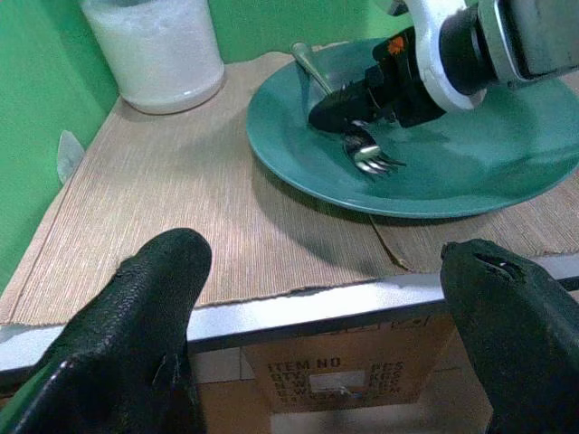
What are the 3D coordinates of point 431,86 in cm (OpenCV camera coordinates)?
(7.7, -7.2, 20.2)

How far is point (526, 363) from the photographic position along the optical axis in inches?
2.60

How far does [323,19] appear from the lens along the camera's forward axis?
1.317ft

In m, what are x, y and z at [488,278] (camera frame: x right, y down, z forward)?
(0.042, 0.013, 0.079)

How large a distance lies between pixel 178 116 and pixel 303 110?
12.5cm

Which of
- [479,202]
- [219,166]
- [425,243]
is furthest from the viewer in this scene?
[219,166]

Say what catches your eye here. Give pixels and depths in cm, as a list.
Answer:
- plate (469, 172): 25.6 cm

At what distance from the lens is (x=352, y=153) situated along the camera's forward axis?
268 mm

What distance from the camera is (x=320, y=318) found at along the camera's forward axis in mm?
199

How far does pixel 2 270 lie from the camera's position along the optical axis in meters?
0.234

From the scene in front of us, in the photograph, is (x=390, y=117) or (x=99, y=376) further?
(x=390, y=117)

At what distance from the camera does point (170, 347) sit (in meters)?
0.074

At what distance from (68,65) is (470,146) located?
33.4 centimetres

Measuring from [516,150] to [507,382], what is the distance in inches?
9.02

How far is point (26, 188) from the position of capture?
0.842ft

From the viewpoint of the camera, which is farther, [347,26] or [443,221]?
[347,26]

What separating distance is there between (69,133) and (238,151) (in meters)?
0.141

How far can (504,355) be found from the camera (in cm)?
7.2
